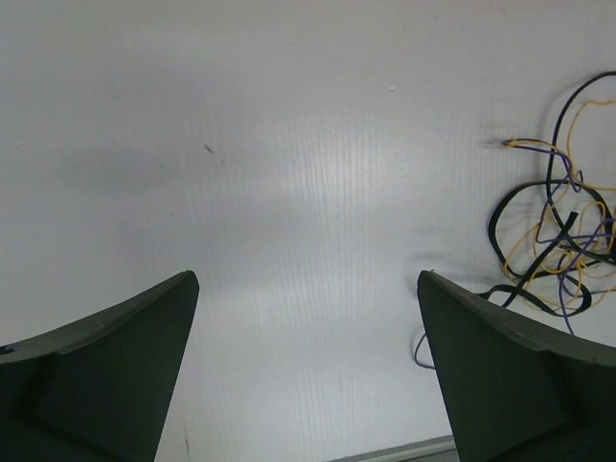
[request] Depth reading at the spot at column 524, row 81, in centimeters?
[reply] 28.4 centimetres
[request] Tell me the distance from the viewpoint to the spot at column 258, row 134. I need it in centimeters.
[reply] 26.2 centimetres
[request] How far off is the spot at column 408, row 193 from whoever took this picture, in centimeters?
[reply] 29.0 centimetres
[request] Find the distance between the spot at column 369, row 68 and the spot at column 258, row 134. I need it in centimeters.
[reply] 9.1 centimetres
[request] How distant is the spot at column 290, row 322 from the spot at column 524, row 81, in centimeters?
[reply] 26.0 centimetres
